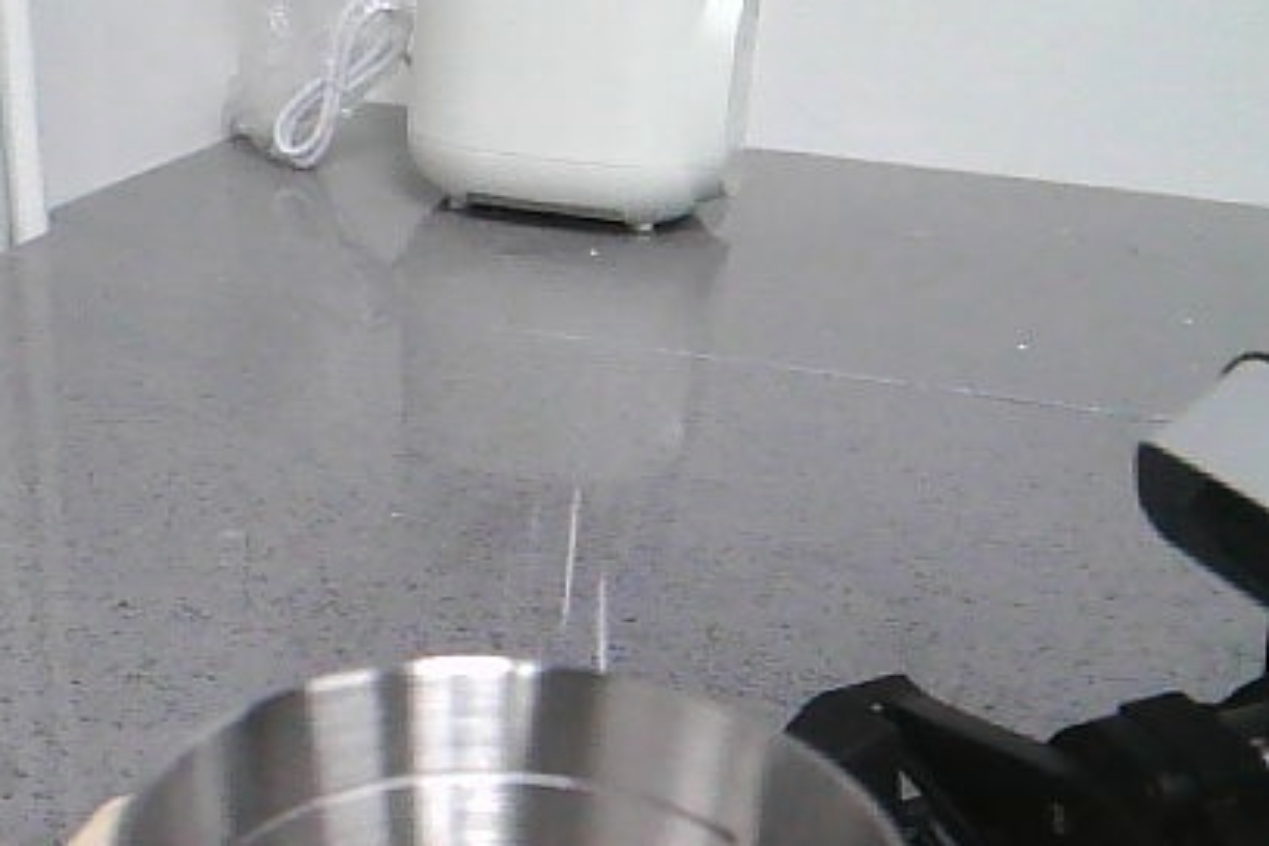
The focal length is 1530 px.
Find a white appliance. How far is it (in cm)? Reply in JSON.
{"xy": [576, 73], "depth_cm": 90.2}
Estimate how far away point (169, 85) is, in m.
1.02
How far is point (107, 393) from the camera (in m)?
0.64
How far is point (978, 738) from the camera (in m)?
0.28
